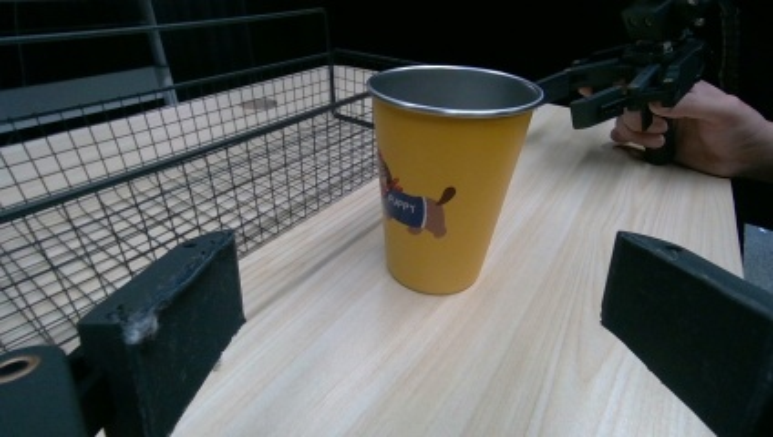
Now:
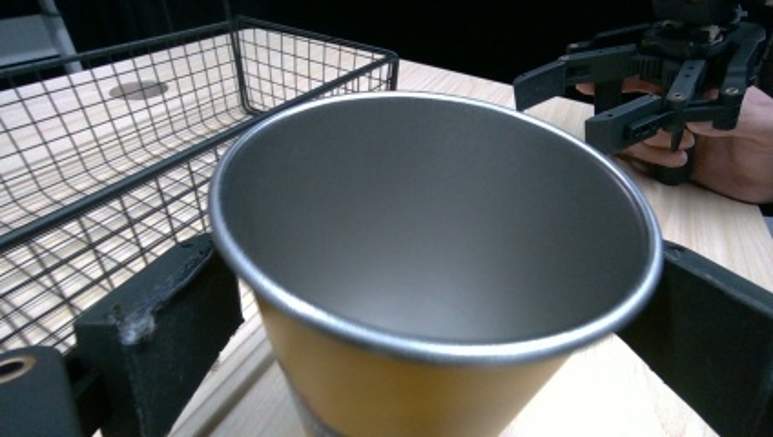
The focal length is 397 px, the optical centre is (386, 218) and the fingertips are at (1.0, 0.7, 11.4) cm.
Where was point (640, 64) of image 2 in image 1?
[622, 71]
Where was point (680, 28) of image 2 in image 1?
[648, 44]
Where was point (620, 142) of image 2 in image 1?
[595, 117]
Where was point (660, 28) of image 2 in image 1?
[635, 45]
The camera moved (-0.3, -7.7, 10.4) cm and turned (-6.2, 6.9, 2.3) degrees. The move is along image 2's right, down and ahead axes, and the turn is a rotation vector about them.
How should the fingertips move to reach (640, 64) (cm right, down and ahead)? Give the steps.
Same point in image 1: (622, 71)
Lens distortion: small
Without the rotation = (622, 71) rotated by (6.2, -6.9, -2.3) degrees = (564, 22)
Shift in x = 564 - 640 = -76 px
Pixels from centre = 564 - 386 = 178 px
Depth = (focal length * move right - pixels from centre * move ahead) / shift = (397 * (-0.3) - 178 * 10.4) / (-76) = (-119.1 - 1851.2) / (-76) = -1970.3 / (-76) = 25.9 cm
Right of the camera ~ 16.8 cm
Down from the camera ~ -10.2 cm
From the fingertips = (right, down, depth) - fingertips = (16.8, -10.2, 25.9) - (1.0, 0.7, 11.4) = (15.8, -10.9, 14.5) cm
Is that point where the fingertips would close? no
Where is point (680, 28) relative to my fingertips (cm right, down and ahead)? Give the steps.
Same point in image 1: (648, 44)
Lens distortion: small
Without the rotation = (648, 44) rotated by (6.2, -6.9, -2.3) degrees = (588, -5)
Shift in x = 588 - 680 = -92 px
Pixels from centre = 588 - 386 = 202 px
Depth = (focal length * move right - pixels from centre * move ahead) / shift = (397 * (-0.3) - 202 * 10.4) / (-92) = (-119.1 - 2100.8) / (-92) = -2219.9 / (-92) = 24.1 cm
Right of the camera ~ 18.1 cm
Down from the camera ~ -11.7 cm
From the fingertips = (right, down, depth) - fingertips = (18.1, -11.7, 24.1) - (1.0, 0.7, 11.4) = (17.1, -12.4, 12.7) cm
Is that point where the fingertips would close? no
